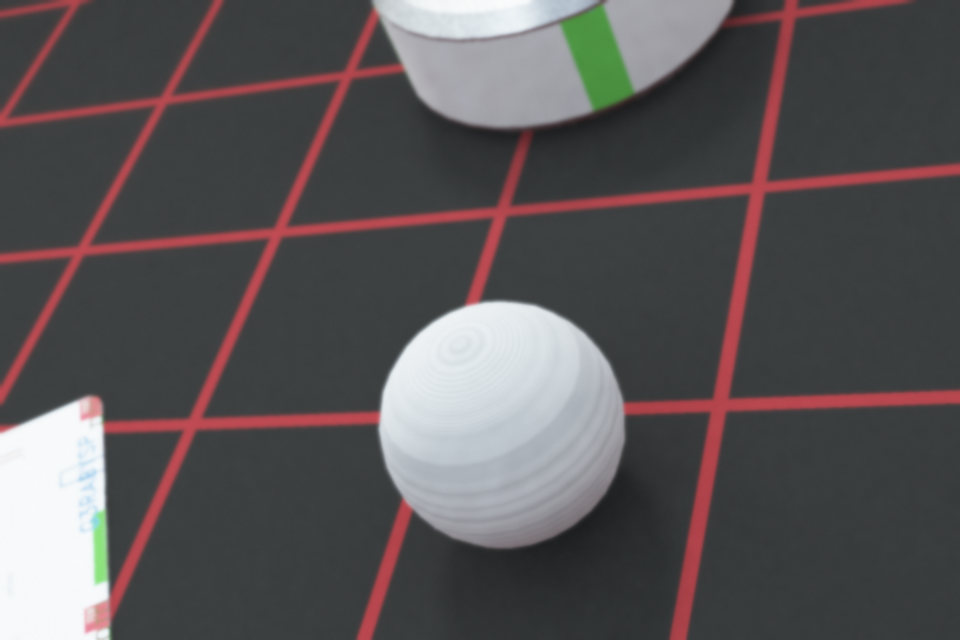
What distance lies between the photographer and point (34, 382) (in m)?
0.366

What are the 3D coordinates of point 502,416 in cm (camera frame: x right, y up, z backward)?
(0.4, -1.6, -25.3)

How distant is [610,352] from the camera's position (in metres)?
0.308

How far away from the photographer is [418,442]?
25.9 centimetres

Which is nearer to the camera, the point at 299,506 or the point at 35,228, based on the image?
the point at 299,506

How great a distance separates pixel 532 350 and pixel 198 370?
4.52 inches

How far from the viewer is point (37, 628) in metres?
0.310

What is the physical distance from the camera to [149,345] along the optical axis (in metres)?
0.361

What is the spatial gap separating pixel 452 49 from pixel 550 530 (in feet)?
0.424

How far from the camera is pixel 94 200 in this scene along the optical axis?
411mm

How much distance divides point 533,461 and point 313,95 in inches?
7.17

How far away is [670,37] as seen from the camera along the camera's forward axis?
35.0cm

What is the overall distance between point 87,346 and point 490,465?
0.489 feet

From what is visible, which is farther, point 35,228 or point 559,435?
point 35,228

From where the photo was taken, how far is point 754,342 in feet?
0.973

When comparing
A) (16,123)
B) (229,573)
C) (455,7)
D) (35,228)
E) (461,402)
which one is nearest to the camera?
(461,402)

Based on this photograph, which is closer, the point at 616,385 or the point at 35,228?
the point at 616,385

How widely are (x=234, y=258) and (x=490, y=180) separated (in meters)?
0.065

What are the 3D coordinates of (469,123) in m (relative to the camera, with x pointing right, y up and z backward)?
(-0.002, 0.046, -0.367)

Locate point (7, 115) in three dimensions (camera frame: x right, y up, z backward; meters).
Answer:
(-0.138, 0.060, -0.459)

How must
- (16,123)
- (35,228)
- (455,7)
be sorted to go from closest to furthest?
(455,7), (35,228), (16,123)

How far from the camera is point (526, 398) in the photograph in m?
0.254
